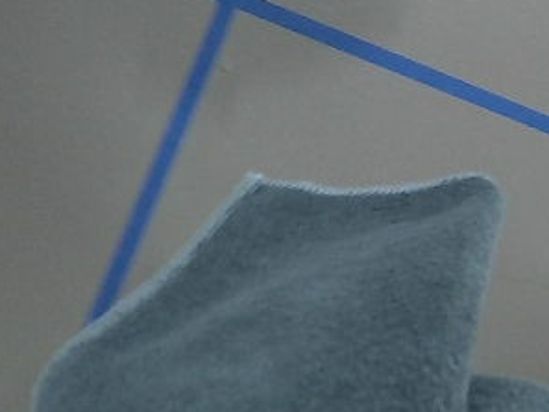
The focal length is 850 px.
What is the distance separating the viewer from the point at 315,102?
0.467 meters

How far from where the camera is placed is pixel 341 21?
1.522 ft

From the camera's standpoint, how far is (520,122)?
1.576 feet

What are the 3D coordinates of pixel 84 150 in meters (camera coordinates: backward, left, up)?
(-0.458, 0.097, 0.029)

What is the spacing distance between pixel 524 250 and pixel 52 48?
0.281m

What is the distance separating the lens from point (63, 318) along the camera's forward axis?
46.7cm

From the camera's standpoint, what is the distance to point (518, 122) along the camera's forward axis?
48.0cm

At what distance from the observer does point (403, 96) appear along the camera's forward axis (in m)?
0.472

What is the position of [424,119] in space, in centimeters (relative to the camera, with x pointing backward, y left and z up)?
(-47.4, -8.4, 4.9)

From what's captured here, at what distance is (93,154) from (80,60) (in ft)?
0.161

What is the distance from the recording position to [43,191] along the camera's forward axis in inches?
18.05

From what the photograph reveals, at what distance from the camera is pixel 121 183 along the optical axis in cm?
46.2

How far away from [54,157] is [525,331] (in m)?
0.280

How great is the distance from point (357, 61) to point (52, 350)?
22.1cm

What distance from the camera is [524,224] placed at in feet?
1.597

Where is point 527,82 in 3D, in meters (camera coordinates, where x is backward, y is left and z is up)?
(-0.478, -0.146, 0.071)
